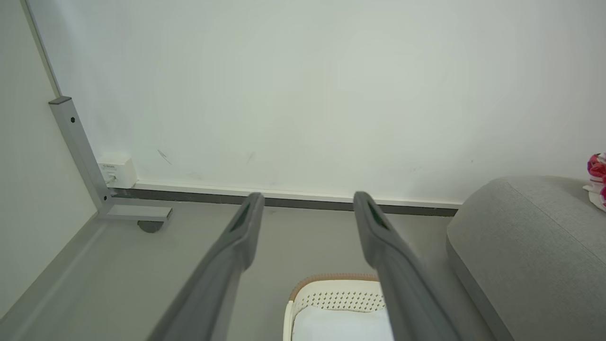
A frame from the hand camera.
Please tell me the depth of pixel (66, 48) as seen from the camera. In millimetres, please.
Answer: 527 millimetres.
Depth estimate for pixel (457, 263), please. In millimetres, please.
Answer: 629 millimetres.
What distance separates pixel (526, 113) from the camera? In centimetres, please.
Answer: 68.6 centimetres.
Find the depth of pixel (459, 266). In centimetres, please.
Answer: 61.7 centimetres.
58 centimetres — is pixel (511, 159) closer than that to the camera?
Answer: Nope.
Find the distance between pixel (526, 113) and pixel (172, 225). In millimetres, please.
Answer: 1158 millimetres.
